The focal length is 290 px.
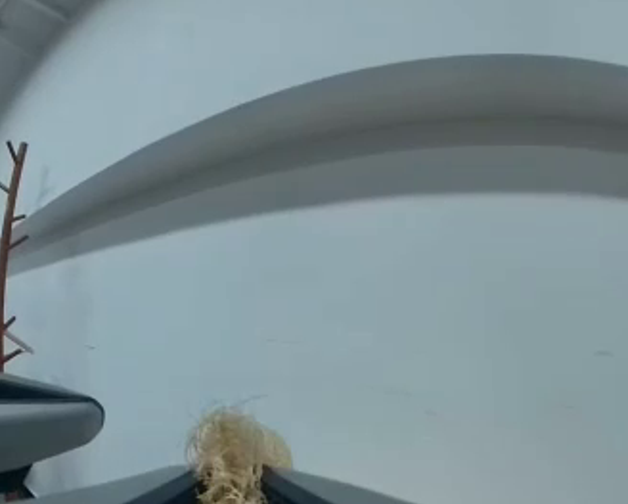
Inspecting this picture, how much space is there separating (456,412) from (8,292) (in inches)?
78.91

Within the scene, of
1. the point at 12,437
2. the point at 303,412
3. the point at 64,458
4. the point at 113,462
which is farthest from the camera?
the point at 64,458

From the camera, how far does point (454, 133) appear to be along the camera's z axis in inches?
21.31

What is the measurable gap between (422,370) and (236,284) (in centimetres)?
39.7

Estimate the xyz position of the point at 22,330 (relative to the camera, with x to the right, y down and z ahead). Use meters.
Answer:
(-1.392, 0.307, 0.910)

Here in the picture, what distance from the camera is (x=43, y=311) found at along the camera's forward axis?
0.85m

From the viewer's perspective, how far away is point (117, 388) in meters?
0.64

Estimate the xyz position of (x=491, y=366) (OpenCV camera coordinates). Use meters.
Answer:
(0.297, 0.168, 0.437)

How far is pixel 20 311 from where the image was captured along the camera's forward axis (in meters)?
0.94

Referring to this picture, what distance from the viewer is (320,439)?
0.48 m

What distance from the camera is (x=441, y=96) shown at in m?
0.49

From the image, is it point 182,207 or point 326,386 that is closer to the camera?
point 326,386

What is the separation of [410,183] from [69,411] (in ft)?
1.89

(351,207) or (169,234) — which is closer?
(351,207)

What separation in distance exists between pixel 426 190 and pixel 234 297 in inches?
16.65

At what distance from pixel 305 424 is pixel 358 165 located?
1.654ft

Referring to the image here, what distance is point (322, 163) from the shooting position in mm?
606

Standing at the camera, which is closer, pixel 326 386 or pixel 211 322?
pixel 326 386

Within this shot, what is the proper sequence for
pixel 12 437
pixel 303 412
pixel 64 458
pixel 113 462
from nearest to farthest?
pixel 12 437
pixel 303 412
pixel 113 462
pixel 64 458

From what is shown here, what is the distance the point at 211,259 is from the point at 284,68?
0.41m

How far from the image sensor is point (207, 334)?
0.59 metres

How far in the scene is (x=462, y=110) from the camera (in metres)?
0.52

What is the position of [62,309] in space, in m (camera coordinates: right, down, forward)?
(-0.928, 0.172, 0.805)
